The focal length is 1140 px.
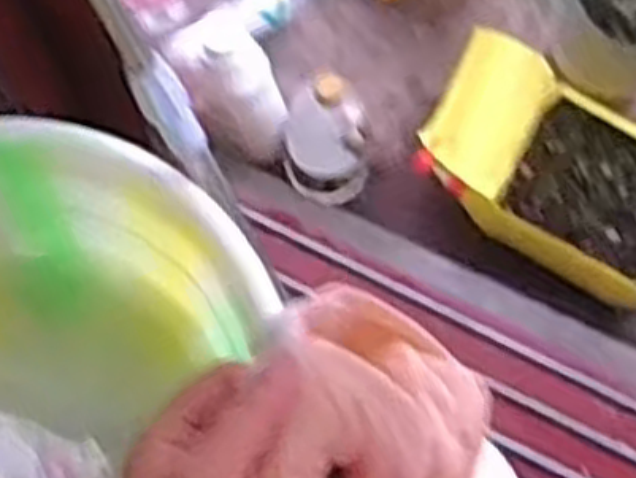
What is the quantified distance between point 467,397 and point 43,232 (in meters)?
0.493

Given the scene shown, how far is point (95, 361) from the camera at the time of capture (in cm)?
103.9

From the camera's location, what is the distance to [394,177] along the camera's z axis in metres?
1.521

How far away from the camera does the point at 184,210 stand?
87.1cm

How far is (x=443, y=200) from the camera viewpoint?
59.81 inches

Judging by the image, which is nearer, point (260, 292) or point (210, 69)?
point (260, 292)

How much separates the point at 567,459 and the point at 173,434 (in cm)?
97.9

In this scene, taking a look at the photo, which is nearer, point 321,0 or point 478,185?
point 478,185

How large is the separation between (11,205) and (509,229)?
0.678 meters

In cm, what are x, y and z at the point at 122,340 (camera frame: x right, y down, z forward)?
(-17.4, 9.0, 102.8)

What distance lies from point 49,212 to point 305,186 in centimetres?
57.4

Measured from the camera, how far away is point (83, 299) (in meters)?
1.022

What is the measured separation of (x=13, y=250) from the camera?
3.255ft

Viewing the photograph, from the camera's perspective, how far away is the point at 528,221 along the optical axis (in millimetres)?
1419

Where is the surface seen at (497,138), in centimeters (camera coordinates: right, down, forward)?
(22.4, -12.5, 141.0)

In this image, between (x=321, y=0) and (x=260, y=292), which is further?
(x=321, y=0)

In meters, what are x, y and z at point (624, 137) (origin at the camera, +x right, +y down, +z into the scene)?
(0.379, -0.126, 1.397)

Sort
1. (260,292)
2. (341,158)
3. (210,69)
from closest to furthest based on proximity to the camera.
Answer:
(260,292) < (210,69) < (341,158)

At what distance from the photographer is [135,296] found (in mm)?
1005

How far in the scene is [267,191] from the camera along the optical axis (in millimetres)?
1441

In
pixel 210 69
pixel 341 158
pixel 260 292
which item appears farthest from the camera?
pixel 341 158

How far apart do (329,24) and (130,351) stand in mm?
712

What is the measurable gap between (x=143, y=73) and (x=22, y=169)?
213mm
